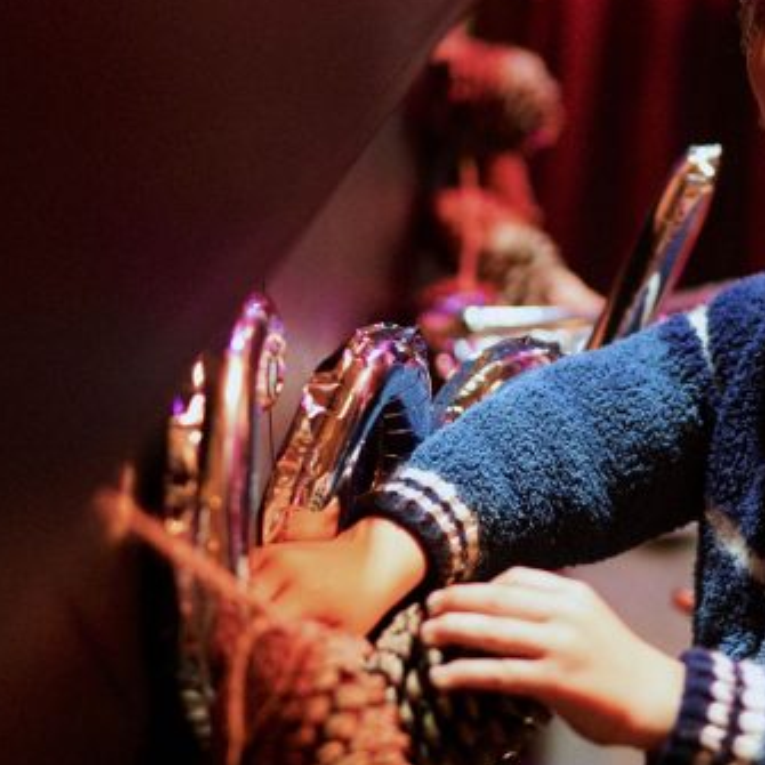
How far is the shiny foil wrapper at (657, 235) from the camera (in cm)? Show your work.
Edge pixels: (715, 144), (617, 341)
Physical span ≈ 9.0 cm
Span in pixels = √((715 - 617)² + (341 - 144)²) = 220 px
Focal length ≈ 1670 px
Depth = focal length × physical span / span in pixels = 1670 × 9.0 / 220 = 68.3 cm
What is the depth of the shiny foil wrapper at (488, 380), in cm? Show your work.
Edge pixels: (435, 415), (558, 342)
Physical span ≈ 5.3 cm
Span in pixels = √((558 - 435)² + (415 - 342)²) = 143 px
Depth = focal length × physical span / span in pixels = 1670 × 5.3 / 143 = 61.9 cm
